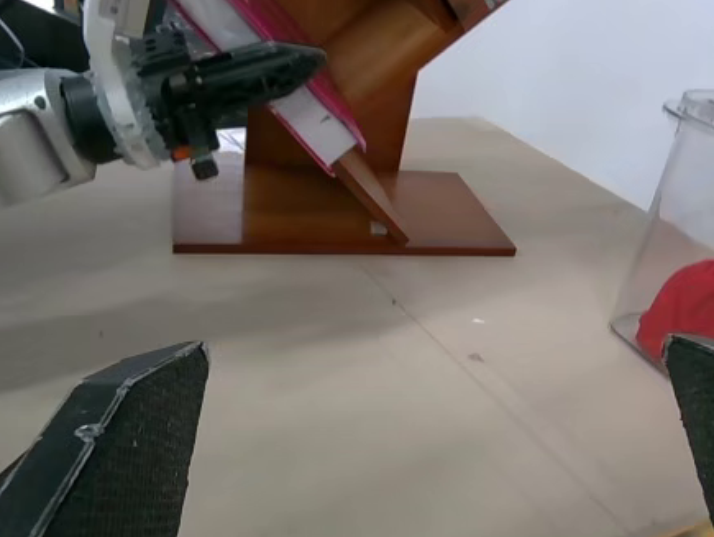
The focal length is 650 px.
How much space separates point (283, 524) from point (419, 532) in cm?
6.6

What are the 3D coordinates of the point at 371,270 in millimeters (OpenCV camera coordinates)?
(12, 2, 506)

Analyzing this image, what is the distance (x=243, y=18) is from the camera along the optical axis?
37.6 cm

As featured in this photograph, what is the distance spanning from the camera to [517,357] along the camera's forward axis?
1.411ft

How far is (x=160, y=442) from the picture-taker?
0.269ft

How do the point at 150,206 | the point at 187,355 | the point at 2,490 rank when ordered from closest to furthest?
the point at 2,490 → the point at 187,355 → the point at 150,206

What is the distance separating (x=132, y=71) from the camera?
335mm

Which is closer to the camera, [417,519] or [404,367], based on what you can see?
[417,519]

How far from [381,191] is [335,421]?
273mm

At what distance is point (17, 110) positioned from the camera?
327 millimetres

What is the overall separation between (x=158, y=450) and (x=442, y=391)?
0.326 m

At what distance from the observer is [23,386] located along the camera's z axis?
35.2 centimetres

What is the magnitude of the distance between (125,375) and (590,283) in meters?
0.501

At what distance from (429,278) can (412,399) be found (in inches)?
5.54

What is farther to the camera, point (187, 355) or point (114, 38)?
point (114, 38)

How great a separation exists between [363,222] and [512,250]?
0.130 meters

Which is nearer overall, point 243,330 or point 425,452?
point 425,452

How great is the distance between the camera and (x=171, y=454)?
0.086 m

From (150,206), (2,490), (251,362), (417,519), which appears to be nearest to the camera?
(2,490)

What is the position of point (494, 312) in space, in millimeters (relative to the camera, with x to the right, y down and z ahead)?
(103, 33, 472)

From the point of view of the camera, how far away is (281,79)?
34.9 cm

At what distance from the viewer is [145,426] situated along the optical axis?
0.078m

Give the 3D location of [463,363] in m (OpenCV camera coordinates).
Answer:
(0.071, 0.063, 0.419)
